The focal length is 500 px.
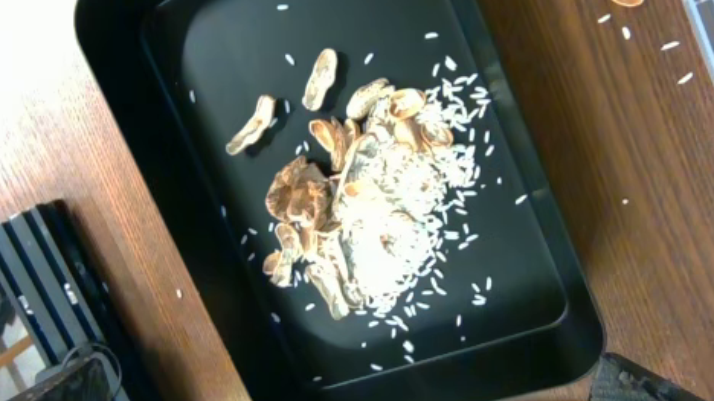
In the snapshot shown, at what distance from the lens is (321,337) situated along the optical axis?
300 millimetres

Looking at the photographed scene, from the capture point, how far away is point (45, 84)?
0.311 metres

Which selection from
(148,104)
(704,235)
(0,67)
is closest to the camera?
(704,235)

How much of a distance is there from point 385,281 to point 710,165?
17.0 cm

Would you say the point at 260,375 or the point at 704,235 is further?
the point at 260,375

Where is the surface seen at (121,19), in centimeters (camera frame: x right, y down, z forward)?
(-12.8, -9.8, 26.8)

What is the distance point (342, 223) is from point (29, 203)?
0.224m

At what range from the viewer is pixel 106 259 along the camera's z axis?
1.074 feet

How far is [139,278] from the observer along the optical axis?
324 millimetres

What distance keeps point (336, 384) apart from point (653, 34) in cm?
25.4

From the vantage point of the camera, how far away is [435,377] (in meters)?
0.277

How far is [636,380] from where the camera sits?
0.266 feet

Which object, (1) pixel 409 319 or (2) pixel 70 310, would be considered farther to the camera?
(2) pixel 70 310

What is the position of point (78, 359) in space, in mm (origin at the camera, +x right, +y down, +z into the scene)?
(-182, 104, 318)

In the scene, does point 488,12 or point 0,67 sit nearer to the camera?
point 488,12

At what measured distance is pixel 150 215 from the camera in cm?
31.1

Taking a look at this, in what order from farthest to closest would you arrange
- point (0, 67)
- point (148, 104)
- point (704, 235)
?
point (0, 67) → point (148, 104) → point (704, 235)

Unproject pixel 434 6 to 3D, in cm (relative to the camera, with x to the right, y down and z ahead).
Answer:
(3.8, -9.6, 24.6)

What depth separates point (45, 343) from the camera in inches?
12.81

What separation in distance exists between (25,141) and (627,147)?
360mm

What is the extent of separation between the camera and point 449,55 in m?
0.249

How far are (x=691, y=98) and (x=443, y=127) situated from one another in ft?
0.376

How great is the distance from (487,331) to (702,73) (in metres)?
0.164
